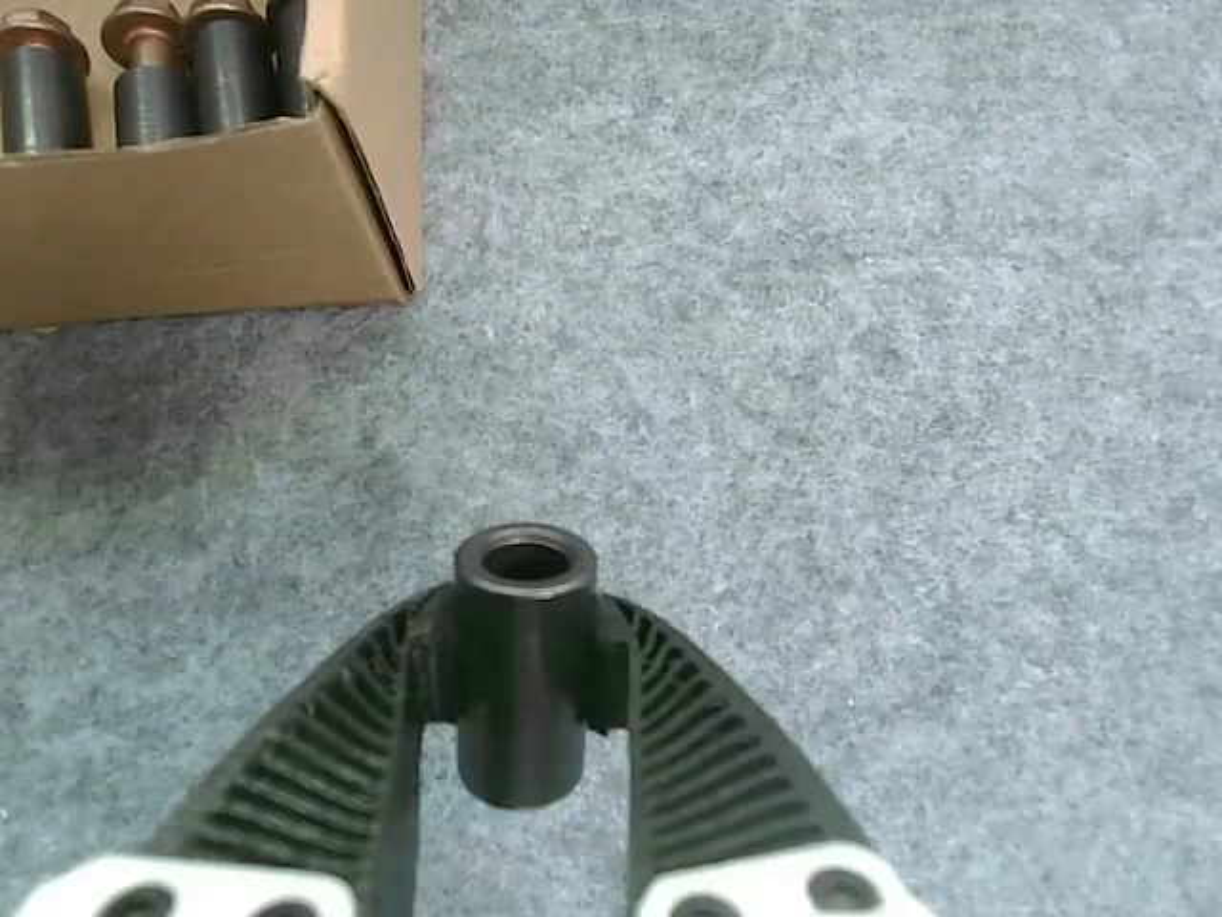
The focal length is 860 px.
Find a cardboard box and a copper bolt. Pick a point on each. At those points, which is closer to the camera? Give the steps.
Cardboard box: pixel (287, 211), depth ≈ 16.0 cm
Copper bolt: pixel (142, 29), depth ≈ 18.8 cm
Comparison: 16.0 < 18.8
Closer to the camera: cardboard box
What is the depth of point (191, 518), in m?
0.185
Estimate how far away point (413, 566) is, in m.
0.181
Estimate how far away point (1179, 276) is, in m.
0.203
